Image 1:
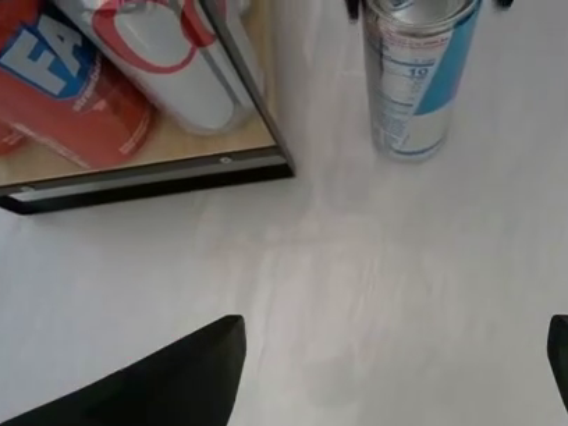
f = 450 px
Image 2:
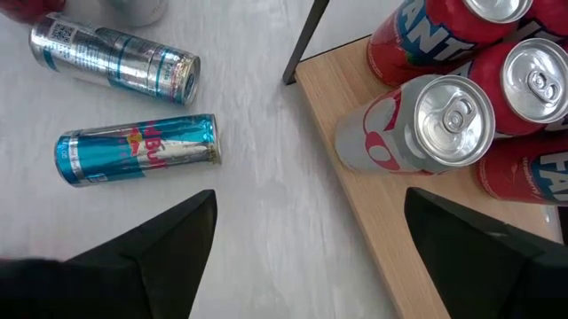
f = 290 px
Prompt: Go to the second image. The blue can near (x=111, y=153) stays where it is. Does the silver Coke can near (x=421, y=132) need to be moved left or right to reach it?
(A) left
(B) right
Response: A

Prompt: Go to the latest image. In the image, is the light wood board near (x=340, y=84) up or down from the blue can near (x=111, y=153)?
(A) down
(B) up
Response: B

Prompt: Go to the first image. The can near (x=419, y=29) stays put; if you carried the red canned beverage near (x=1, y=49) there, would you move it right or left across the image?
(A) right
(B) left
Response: A

